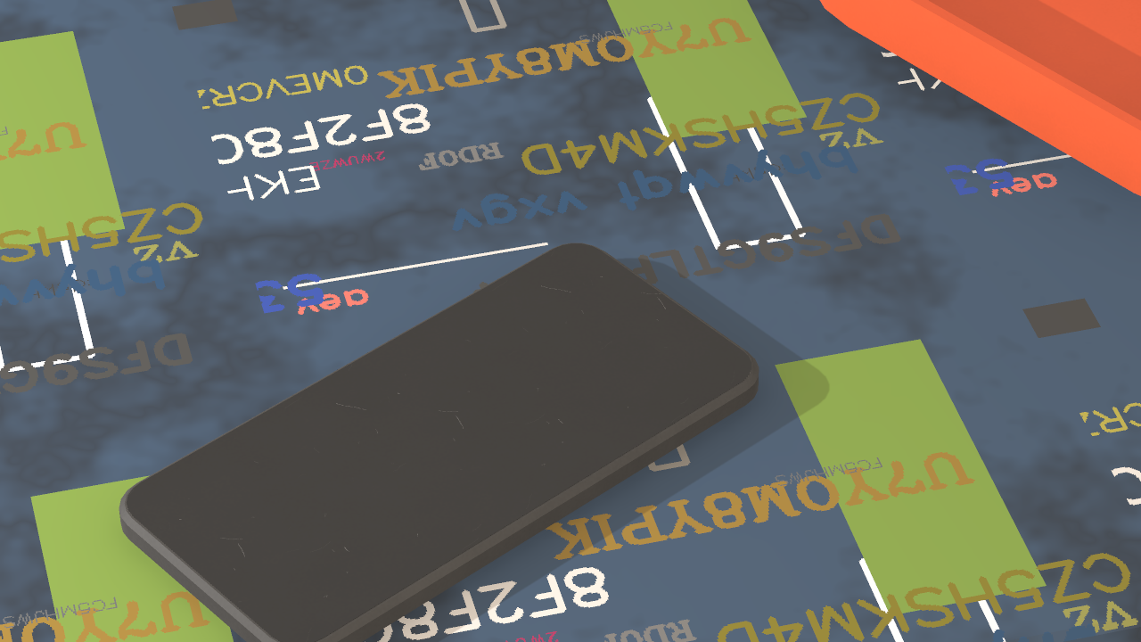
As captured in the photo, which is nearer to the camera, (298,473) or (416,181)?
(298,473)

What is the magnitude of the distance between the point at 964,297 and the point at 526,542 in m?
0.15

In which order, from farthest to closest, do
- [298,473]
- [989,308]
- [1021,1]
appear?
[1021,1] > [989,308] > [298,473]

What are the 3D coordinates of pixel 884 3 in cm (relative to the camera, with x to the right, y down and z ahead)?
(9.2, -9.3, 105.2)

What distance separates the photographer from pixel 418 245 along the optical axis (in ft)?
3.26

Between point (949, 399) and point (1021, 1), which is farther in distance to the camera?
point (1021, 1)

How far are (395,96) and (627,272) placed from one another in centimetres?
11.2

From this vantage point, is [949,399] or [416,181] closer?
[949,399]

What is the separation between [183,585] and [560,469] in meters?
0.10

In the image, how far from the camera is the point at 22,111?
3.412 feet

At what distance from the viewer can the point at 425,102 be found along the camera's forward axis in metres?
1.04

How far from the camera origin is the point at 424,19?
3.523 feet

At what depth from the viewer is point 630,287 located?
0.97 meters

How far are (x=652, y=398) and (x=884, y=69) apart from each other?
16.9cm

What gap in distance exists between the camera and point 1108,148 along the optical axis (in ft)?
3.31

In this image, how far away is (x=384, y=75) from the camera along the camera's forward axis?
1.05 metres

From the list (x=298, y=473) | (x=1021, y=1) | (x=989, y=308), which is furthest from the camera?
(x=1021, y=1)

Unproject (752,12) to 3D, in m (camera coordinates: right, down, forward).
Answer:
(0.054, -0.092, 1.075)

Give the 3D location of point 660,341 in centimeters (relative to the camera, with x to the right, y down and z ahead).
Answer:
(2.4, 0.5, 94.9)

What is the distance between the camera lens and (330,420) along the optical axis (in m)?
0.93

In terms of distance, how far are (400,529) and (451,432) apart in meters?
0.04

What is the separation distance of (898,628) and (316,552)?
0.472 feet

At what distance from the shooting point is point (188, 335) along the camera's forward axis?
96.4 cm
